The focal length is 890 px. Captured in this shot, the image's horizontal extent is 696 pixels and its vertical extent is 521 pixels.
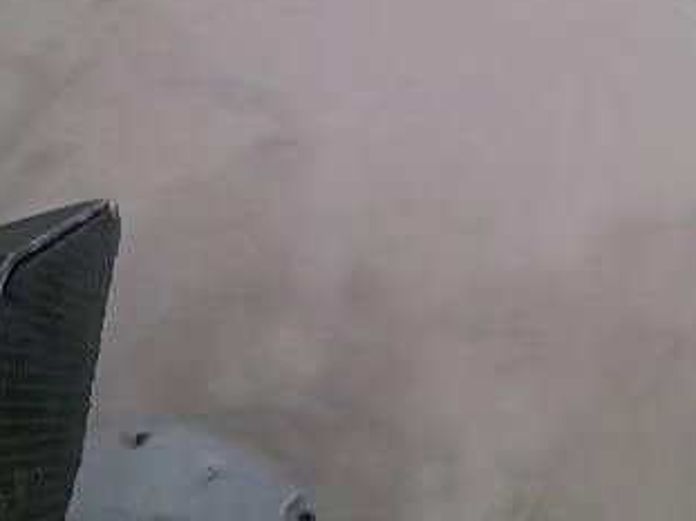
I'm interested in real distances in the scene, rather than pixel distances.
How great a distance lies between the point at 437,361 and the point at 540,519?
0.120 ft

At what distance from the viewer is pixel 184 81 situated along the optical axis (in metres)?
0.25

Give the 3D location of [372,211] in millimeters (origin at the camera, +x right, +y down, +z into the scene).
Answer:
(6, -12, 205)

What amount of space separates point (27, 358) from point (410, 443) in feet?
0.34

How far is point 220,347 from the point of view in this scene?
19.3 cm

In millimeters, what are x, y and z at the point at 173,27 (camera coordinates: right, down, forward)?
(-54, -73, 268)

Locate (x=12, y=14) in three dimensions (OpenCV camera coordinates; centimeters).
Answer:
(-11.6, -8.5, 29.5)

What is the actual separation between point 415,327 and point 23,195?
119 millimetres

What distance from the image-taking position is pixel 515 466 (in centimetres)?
16.3

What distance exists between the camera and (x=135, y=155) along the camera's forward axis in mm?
237

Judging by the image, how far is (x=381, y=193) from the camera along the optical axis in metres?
0.21

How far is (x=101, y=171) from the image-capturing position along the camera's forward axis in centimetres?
23.6

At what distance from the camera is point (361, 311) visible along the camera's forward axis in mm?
190

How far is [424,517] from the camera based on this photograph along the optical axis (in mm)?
161

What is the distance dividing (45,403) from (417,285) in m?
0.12

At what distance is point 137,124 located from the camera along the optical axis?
0.24 m
